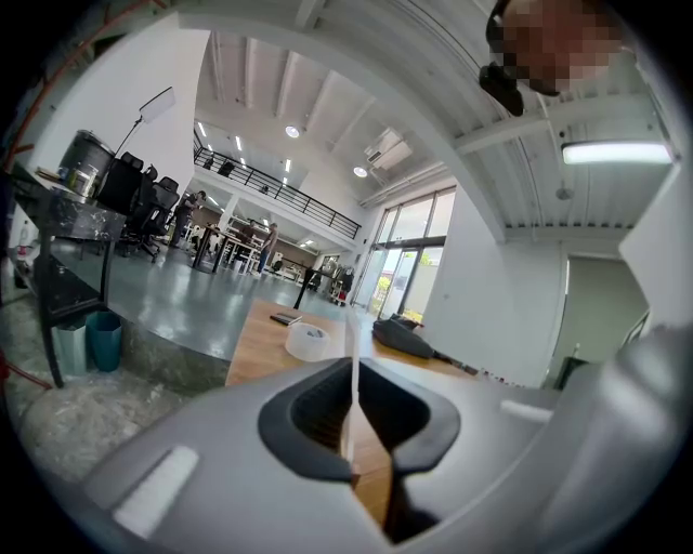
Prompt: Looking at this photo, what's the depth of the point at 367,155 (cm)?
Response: 464.0 centimetres

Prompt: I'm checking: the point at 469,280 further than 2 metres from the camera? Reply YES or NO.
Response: YES

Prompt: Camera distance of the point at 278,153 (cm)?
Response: 450.7 centimetres

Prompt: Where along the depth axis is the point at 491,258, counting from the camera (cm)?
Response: 246.4 centimetres

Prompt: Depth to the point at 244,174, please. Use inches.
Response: 172.2 inches

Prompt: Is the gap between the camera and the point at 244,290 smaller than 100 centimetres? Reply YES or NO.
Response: NO

